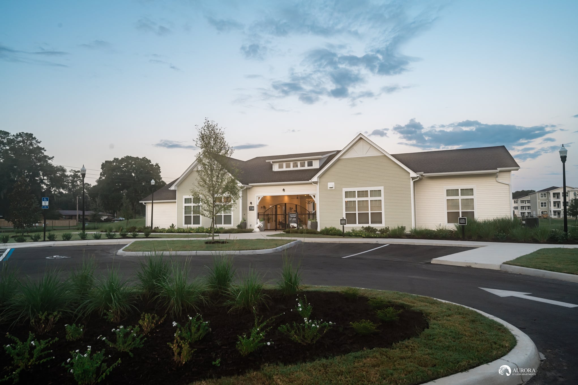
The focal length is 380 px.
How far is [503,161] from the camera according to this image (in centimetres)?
2300

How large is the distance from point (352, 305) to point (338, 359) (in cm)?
212

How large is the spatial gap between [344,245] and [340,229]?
6.16 m

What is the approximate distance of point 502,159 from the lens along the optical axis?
23375 mm

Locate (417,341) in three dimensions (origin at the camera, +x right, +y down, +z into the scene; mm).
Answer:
(1553, 1794, 4539)

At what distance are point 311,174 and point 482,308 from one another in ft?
76.0

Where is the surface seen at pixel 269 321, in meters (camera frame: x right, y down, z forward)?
(-0.26, 1.77, 5.14)

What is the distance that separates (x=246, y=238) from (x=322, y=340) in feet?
56.8

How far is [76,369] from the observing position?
3.47 metres

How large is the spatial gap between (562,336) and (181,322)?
17.3ft

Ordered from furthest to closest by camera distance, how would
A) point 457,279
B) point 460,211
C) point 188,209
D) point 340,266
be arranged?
point 188,209 > point 460,211 > point 340,266 > point 457,279

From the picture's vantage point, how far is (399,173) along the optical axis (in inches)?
938

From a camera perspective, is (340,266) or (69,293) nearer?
(69,293)

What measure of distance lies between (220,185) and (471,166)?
609 inches

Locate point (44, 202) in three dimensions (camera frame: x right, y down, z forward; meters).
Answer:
(-15.13, 0.63, 23.25)

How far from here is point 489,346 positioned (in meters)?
4.37

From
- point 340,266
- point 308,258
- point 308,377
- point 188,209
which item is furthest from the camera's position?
point 188,209

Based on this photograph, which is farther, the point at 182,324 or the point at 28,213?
the point at 28,213

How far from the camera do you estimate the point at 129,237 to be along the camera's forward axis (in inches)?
988

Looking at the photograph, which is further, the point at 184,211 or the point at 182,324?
the point at 184,211

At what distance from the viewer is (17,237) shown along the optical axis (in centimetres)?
2450

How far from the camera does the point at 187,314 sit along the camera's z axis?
17.5 feet

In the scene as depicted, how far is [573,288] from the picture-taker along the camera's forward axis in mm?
8633
